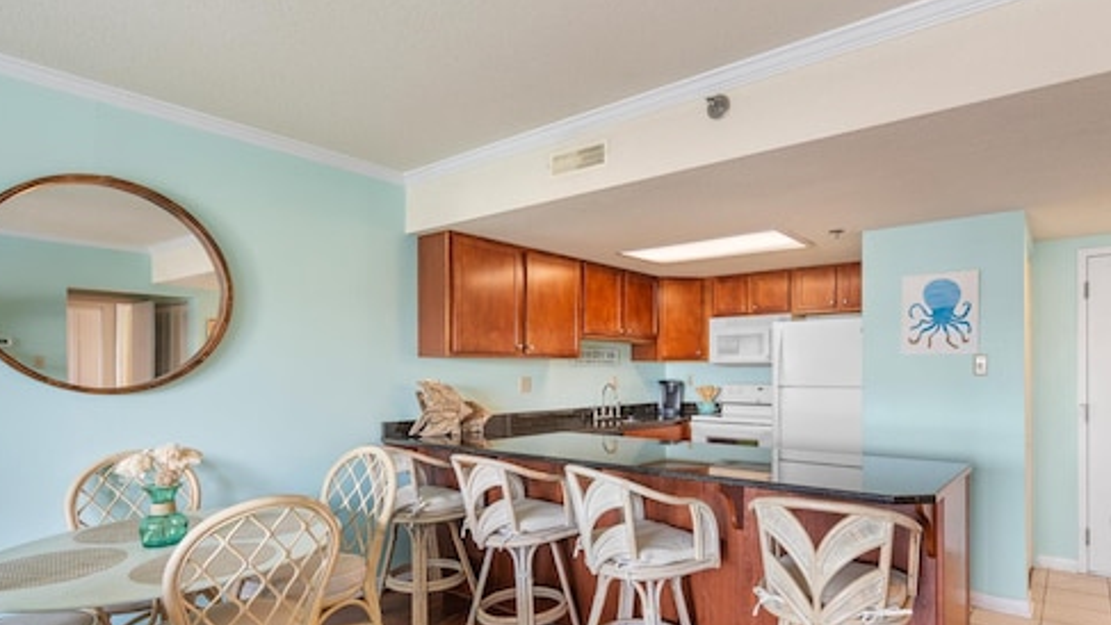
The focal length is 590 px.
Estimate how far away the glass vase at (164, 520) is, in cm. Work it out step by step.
Endpoints: (163, 485), (163, 548)
True span: about 21.2 cm
Apparent span = 548 - 485 = 63 px
Depth = focal length * true span / apparent span = 590 * 21.2 / 63 = 198.5 cm
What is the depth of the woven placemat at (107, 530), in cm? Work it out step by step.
Endpoints: (75, 539), (139, 526)
True span: about 23.6 cm
Apparent span = sqrt((139 - 75)^2 + (539 - 526)^2) = 65 px
Depth = focal length * true span / apparent span = 590 * 23.6 / 65 = 214.2 cm
